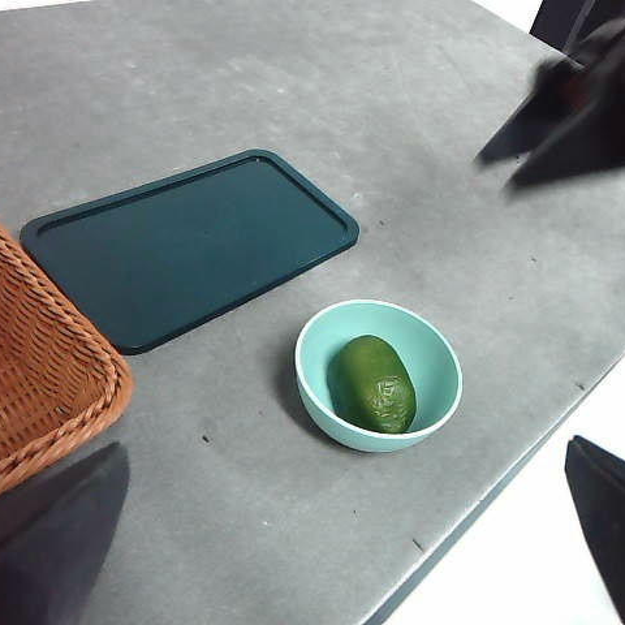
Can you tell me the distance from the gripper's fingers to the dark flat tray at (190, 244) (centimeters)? It's 43.8 centimeters.
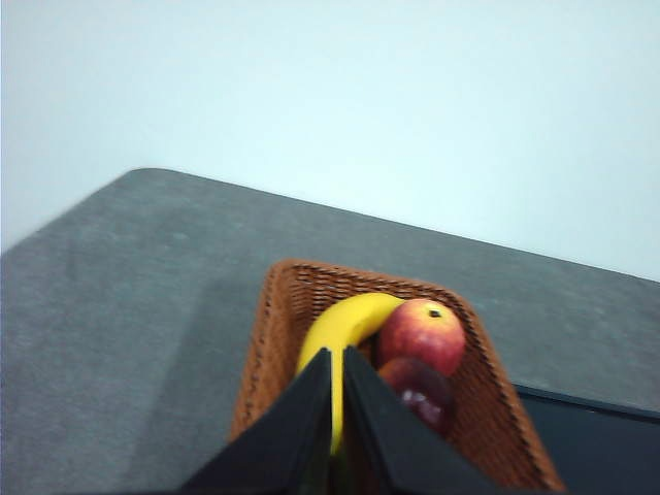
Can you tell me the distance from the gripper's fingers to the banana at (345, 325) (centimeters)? It's 27.3 centimeters.
